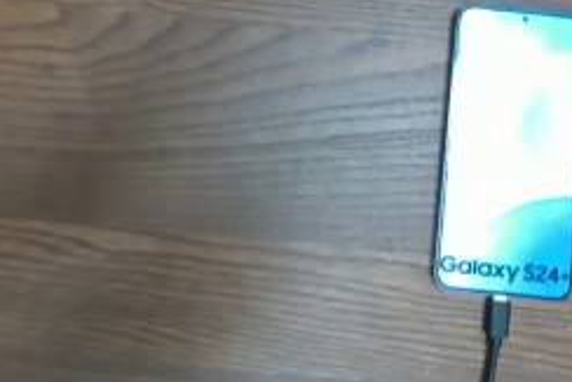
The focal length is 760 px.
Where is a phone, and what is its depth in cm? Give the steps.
Location: (521, 48)
Endpoints: (502, 293), (526, 10)
Size in pixels = √((526 − 502)² + (293 − 10)²) = 284 px
True size ≈ 15.6 cm
Depth = focal length × true size / size in pixels = 760 × 15.6 / 284 = 41.7 cm
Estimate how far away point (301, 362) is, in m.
0.419
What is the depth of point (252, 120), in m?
0.429
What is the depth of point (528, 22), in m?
0.422
